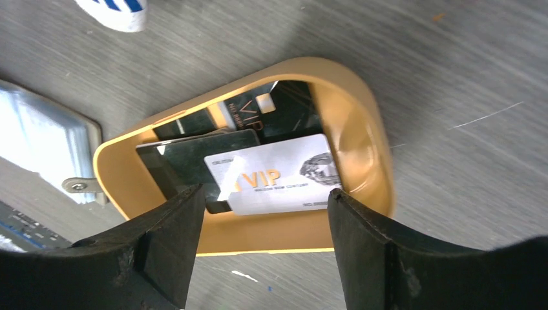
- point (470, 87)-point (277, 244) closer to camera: point (470, 87)
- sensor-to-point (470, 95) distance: 5 inches
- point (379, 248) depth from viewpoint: 3 inches
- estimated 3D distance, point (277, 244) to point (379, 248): 4 inches
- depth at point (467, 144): 6 inches
